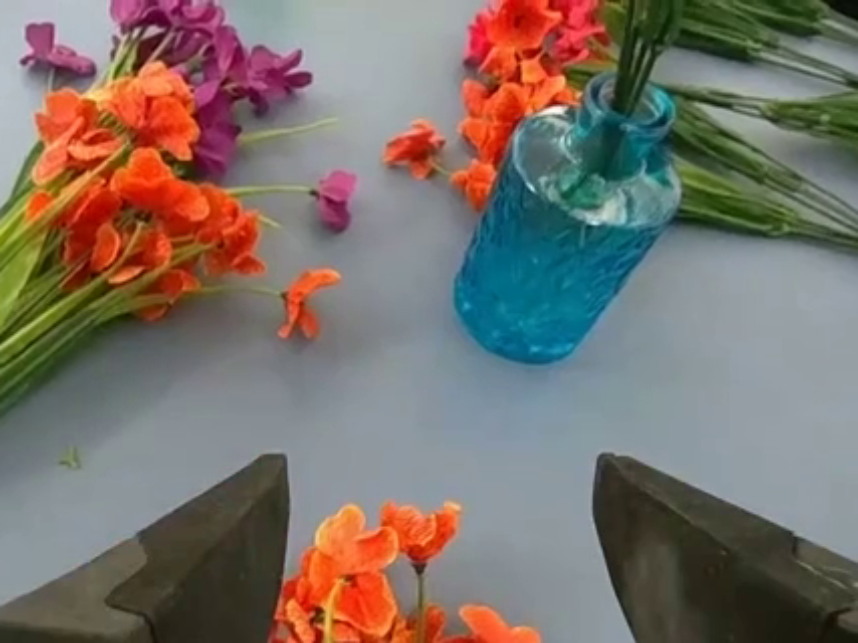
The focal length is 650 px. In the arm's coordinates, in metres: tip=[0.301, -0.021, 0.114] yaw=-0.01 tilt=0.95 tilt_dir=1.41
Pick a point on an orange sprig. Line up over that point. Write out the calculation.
Orange sprig: at (390, 633)
Where the gripper would land: (355, 612)
Offset right in the image: about 0.012 m
Offset up in the image: about -0.003 m
Image right, in the arm's axes = (cos(yaw), sin(yaw)) = (cos(-0.01), sin(-0.01)) = (1.000, -0.010)
Image up, in the arm's axes = (-sin(yaw), cos(yaw)) = (0.010, 1.000)
Move = offset right * image right + offset up * image up = 0.012 * (1.000, -0.010) + (-0.003) * (0.010, 1.000) = (0.012, -0.003) m
Goal = tip + move = (0.301, -0.021) + (0.012, -0.003) = (0.313, -0.024) m
Length of the move = sqrt(0.012^2 + (-0.003)^2) = 0.012 m
Lined up to begin with (within 0.02 m)? 0.012 < 0.02, so yes
